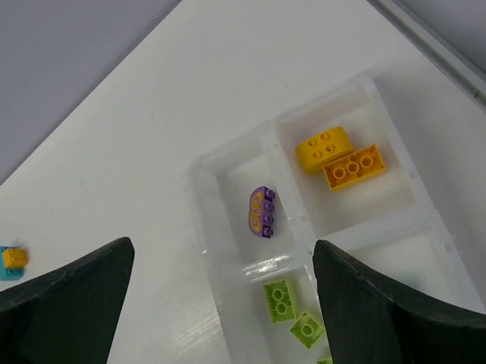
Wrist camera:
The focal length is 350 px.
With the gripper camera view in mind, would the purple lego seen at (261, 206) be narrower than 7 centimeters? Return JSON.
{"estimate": true}

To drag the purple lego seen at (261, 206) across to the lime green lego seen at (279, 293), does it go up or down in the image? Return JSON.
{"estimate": "down"}

